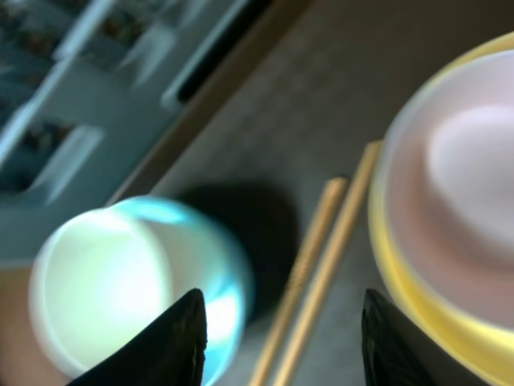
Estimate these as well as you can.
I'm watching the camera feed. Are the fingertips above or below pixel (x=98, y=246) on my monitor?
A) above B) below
B
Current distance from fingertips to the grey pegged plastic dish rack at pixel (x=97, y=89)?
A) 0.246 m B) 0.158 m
B
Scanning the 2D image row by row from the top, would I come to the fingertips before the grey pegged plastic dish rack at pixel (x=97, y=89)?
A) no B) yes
A
